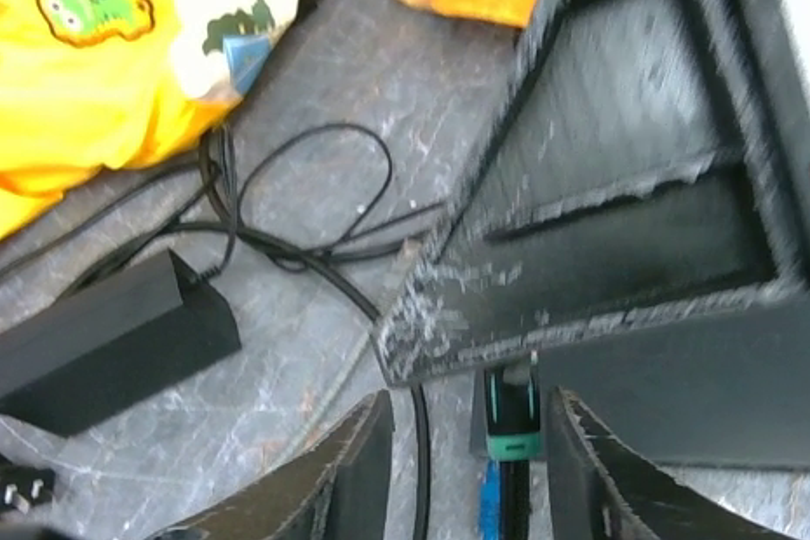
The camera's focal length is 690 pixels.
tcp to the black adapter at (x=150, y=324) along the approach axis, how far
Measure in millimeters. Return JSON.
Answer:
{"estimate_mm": 118}
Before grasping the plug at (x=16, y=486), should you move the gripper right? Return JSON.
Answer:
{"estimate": false}
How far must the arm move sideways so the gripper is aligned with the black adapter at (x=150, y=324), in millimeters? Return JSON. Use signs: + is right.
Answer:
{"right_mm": -148}
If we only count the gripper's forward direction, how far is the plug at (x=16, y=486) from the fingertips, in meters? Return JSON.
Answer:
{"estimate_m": 0.070}
